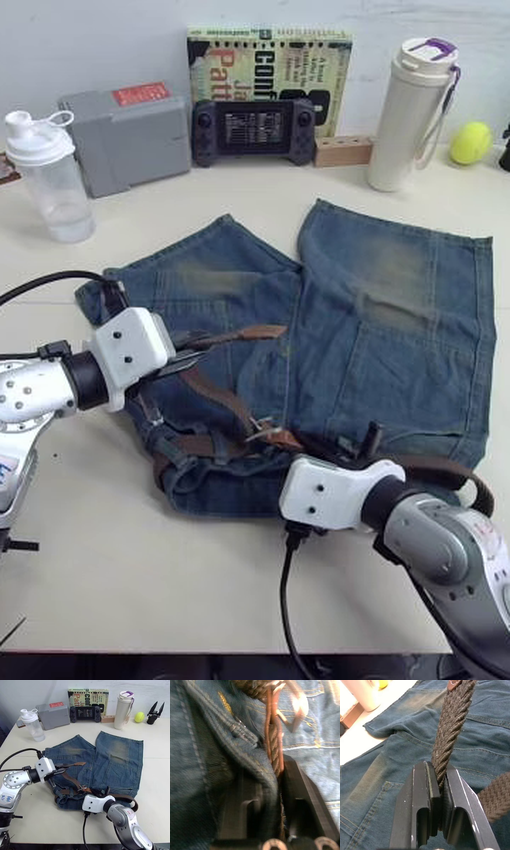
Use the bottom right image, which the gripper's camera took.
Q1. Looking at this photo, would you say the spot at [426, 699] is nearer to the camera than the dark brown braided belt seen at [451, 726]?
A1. No.

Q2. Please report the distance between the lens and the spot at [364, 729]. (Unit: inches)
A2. 18.3in.

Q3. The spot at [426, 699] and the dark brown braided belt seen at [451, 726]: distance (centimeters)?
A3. 35.9cm.

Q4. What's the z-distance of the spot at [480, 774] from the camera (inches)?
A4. 7.1in.

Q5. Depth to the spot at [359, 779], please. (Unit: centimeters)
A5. 29.4cm.

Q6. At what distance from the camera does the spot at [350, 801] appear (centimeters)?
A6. 24.0cm.

